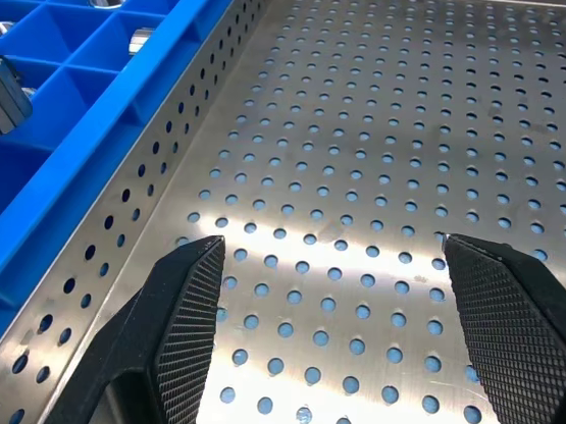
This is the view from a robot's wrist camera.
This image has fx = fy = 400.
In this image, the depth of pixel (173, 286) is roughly seven centimetres.
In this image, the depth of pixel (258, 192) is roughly twenty-three centimetres.
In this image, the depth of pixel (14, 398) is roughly fifteen centimetres.
